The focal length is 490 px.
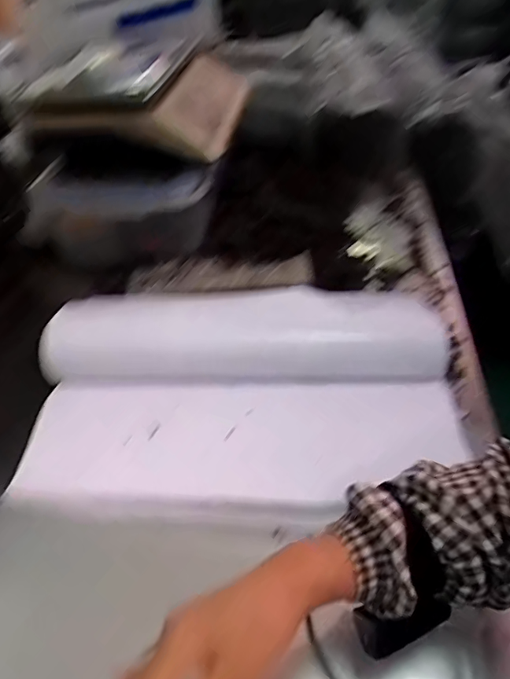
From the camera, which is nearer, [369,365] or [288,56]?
[369,365]

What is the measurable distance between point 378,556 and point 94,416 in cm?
38.7

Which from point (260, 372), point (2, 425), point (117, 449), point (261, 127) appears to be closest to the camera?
point (117, 449)

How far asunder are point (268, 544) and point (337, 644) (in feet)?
0.36

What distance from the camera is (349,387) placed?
24.49 inches

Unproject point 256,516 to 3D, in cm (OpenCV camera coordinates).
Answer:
(0.2, 18.7, 51.6)

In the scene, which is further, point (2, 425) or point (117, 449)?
point (2, 425)

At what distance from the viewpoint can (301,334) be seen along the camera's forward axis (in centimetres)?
64.5

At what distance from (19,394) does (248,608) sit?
0.69 metres

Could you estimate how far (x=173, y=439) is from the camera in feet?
1.97

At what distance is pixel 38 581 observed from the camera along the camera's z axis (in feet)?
1.94

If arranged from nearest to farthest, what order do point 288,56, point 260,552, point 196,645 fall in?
point 196,645
point 260,552
point 288,56

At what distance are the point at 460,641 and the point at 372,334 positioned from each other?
339mm

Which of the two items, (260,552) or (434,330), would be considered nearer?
(260,552)

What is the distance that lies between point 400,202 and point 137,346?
0.68 meters

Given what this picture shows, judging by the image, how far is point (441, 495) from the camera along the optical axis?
13.44 inches

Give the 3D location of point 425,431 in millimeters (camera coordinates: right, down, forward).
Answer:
(208, 112, 596)

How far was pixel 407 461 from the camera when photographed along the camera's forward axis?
0.58 metres

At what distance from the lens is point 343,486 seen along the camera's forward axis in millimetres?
586

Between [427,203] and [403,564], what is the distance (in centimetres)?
85.3

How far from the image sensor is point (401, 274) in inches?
32.17

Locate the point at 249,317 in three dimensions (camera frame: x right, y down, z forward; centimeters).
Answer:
(-0.7, -2.9, 64.9)

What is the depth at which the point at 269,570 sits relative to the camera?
32.6 cm
